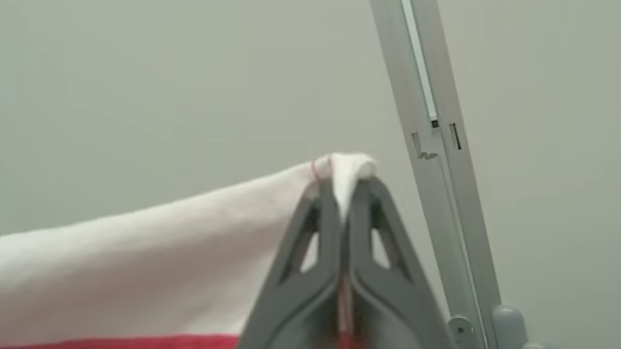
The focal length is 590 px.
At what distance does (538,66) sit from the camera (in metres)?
0.570

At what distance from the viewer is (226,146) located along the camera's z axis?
28.65 inches

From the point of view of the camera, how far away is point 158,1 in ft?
2.329

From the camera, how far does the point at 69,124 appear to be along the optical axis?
2.651 feet

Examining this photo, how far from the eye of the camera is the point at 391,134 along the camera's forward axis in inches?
25.18

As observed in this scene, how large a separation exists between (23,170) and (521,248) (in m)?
0.689

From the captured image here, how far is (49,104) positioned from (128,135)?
13.0cm

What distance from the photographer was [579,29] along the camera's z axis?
1.799 feet

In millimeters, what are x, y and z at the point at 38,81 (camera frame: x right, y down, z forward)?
(-371, -126, 803)

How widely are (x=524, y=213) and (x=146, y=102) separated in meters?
0.476

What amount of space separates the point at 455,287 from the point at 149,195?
0.412m

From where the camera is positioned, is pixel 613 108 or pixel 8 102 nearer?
pixel 613 108

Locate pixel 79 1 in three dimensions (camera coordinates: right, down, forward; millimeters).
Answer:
(-295, -220, 744)

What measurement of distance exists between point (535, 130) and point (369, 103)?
0.175 m

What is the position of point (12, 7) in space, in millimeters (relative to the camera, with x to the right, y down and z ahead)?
(-397, -222, 776)

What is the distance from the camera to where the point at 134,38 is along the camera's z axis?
0.735 m

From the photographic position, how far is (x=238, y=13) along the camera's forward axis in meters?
0.679

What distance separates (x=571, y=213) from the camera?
58.9cm

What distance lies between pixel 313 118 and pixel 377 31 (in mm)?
124
